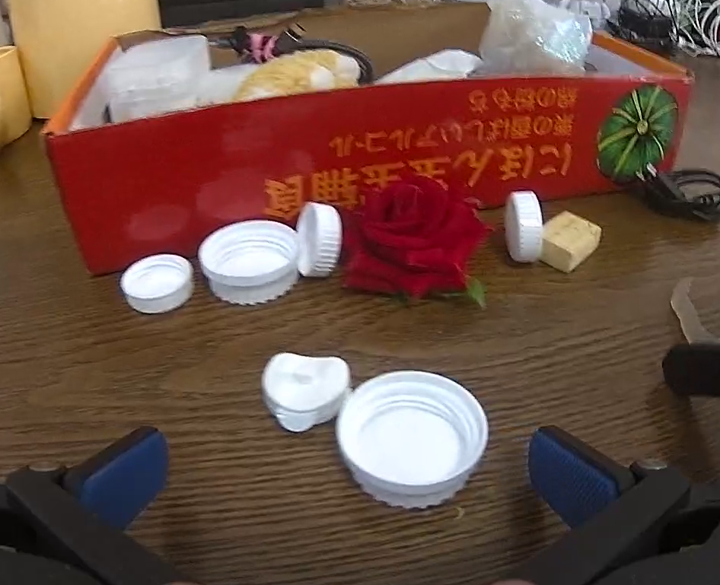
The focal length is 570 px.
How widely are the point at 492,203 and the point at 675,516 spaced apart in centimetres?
21.3

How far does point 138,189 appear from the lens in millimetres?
221

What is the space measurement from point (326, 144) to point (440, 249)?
66 mm

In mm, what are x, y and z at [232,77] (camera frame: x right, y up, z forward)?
(-72, 122, 302)

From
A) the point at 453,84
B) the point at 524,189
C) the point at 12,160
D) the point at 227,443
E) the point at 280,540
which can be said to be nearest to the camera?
the point at 280,540

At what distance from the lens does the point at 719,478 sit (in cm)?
14.8

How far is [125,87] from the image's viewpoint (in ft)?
0.76

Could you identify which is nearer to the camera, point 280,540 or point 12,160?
point 280,540

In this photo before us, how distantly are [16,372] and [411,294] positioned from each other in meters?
0.16

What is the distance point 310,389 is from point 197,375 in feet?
0.15

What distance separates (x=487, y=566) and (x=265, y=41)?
32.4 centimetres

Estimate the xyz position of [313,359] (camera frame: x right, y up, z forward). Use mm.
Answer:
(-15, -22, 185)

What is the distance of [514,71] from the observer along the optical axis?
1.001 feet

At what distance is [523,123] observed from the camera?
0.25 m

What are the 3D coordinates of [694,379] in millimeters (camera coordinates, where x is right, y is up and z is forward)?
(110, -29, 162)

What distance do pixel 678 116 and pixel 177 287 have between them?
0.898 feet

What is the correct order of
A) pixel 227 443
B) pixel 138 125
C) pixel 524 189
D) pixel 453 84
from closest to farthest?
pixel 227 443 < pixel 138 125 < pixel 453 84 < pixel 524 189

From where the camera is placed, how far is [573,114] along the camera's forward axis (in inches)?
9.99

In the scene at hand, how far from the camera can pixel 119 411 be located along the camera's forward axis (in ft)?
0.59

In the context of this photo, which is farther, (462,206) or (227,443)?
(462,206)

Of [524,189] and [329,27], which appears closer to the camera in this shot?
[524,189]

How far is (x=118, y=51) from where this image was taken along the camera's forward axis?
359mm

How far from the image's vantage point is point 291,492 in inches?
6.13
